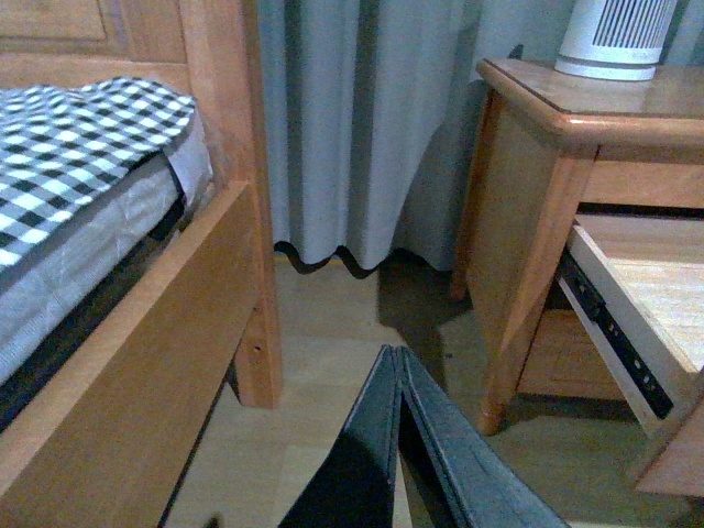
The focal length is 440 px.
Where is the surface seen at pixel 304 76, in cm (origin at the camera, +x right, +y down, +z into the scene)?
(-8.6, -34.9, 78.7)

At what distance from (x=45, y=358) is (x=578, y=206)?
50.4 centimetres

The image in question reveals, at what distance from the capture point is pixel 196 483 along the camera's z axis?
59.7 centimetres

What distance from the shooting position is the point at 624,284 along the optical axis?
37.2cm

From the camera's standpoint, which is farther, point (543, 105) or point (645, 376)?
point (543, 105)

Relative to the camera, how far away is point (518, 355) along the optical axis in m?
0.56

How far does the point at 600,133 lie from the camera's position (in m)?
0.41

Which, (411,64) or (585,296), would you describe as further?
(411,64)

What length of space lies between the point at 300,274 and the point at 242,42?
67.1 cm

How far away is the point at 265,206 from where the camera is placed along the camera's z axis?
542 millimetres

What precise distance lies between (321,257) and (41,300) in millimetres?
793

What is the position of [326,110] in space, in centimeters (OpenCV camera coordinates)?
(-4.8, -30.1, 82.5)

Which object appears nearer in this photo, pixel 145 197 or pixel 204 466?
pixel 145 197

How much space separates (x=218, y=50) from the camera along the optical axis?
1.362 feet

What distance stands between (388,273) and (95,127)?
31.45 inches

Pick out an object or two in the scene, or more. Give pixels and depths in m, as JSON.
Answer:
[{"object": "checked cover", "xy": [76, 132], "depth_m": 0.319}, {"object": "nightstand", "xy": [572, 111], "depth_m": 0.414}]

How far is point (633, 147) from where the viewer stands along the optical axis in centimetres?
42.6

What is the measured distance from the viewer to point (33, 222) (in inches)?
9.45
